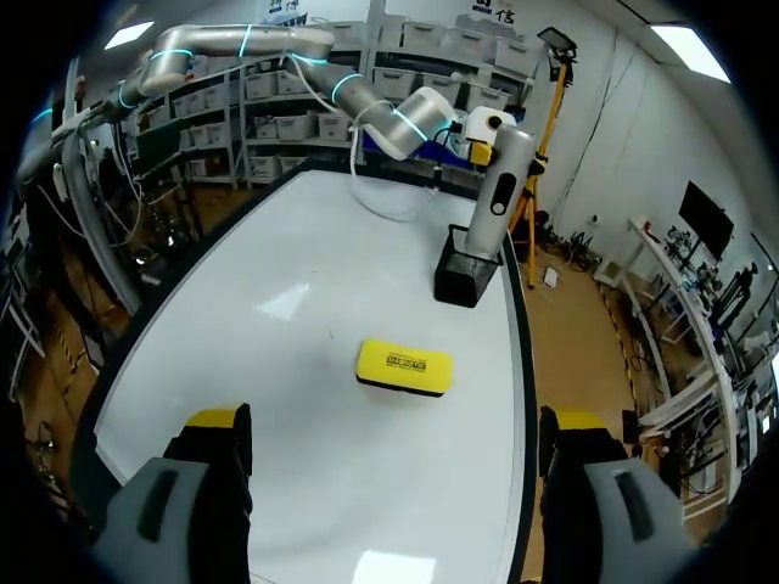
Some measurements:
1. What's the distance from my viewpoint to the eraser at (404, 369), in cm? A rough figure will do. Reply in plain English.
In camera coordinates, the eraser at (404, 369) has a depth of 28 centimetres.
